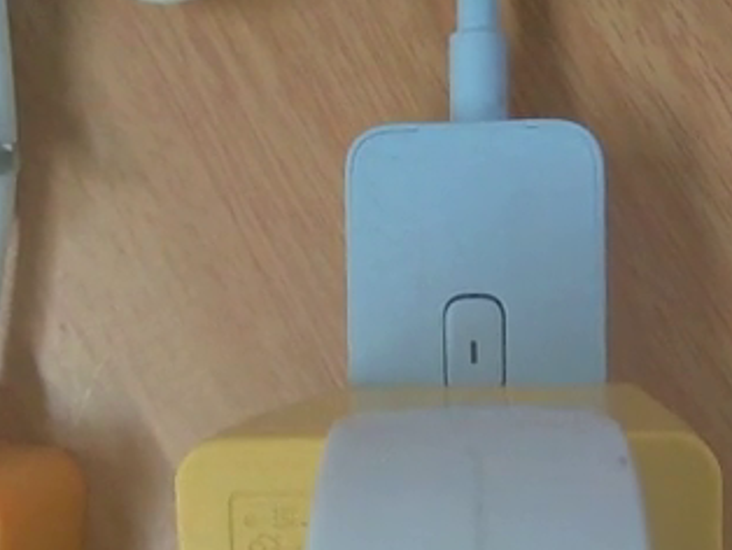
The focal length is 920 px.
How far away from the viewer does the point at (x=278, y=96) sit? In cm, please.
19.0 centimetres
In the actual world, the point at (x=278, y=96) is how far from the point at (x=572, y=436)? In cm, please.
13.0 centimetres
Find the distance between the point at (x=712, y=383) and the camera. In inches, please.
6.7 inches
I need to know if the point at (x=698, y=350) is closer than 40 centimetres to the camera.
yes
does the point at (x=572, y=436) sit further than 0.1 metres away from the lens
no
